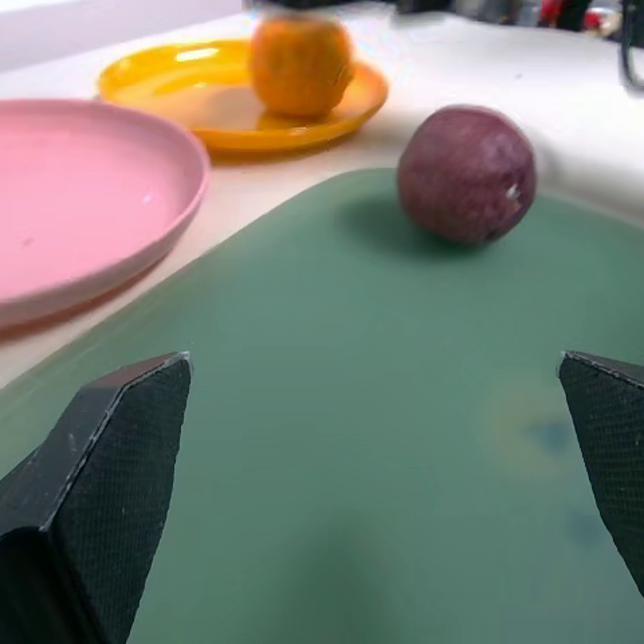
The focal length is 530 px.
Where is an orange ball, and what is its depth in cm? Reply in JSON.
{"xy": [301, 62], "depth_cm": 33.6}
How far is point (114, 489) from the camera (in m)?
0.07
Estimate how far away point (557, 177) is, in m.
0.32
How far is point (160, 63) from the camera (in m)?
0.42
